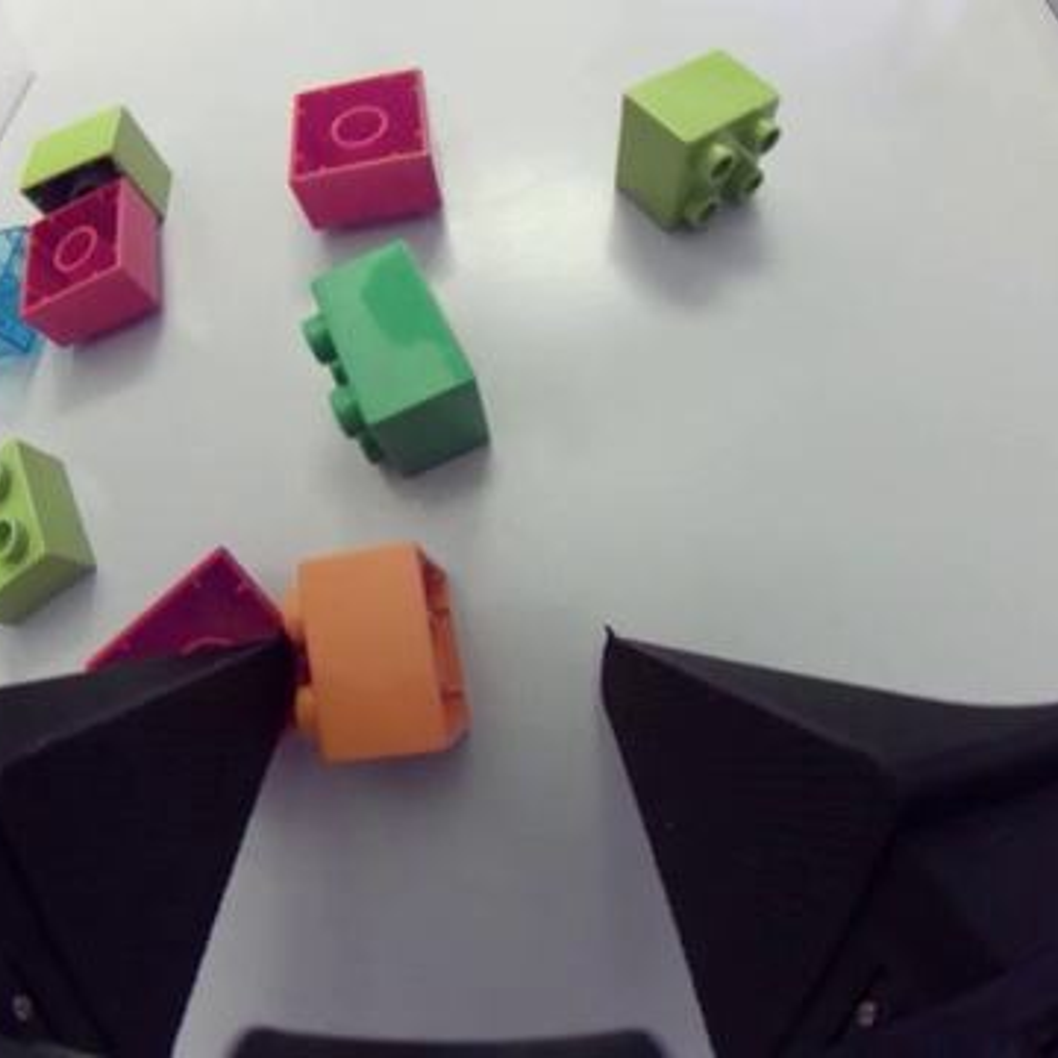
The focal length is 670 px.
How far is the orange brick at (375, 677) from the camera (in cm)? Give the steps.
Physical size ≈ 3.0 cm
Edge pixels: (360, 550), (386, 760)
Apparent size = sqrt((386 - 360)^2 + (760 - 550)^2) = 212 px
Depth = focal length * physical size / apparent size = 670 * 3.0 / 212 = 9.5 cm
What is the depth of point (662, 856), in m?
0.081
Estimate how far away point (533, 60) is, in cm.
16.3
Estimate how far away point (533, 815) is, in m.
0.114
